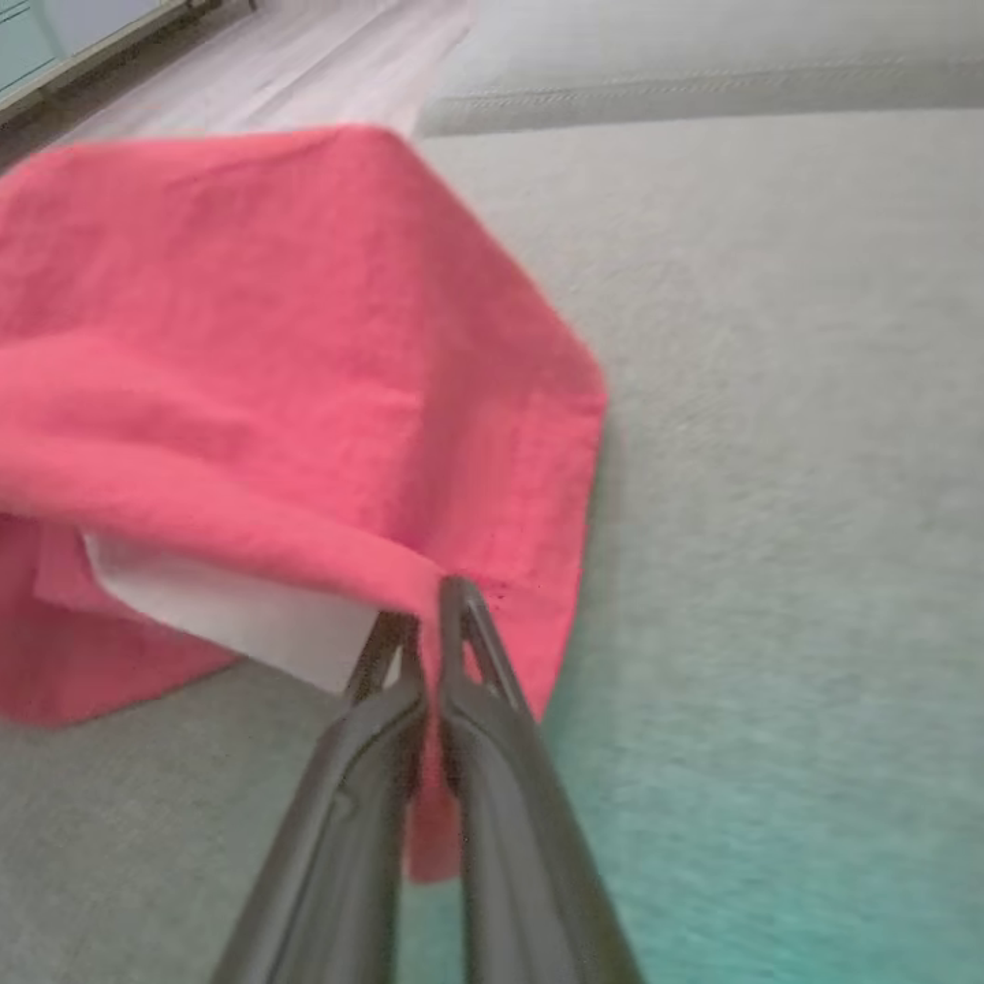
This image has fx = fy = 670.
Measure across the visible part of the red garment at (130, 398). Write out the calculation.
Actual size ≈ 12.5 cm
Edges: (124, 143), (139, 699)
Apparent size = √((139 − 124)² + (699 − 143)²) = 556 px
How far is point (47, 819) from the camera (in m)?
0.155
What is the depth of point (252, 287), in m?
0.133
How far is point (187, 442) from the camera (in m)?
0.123
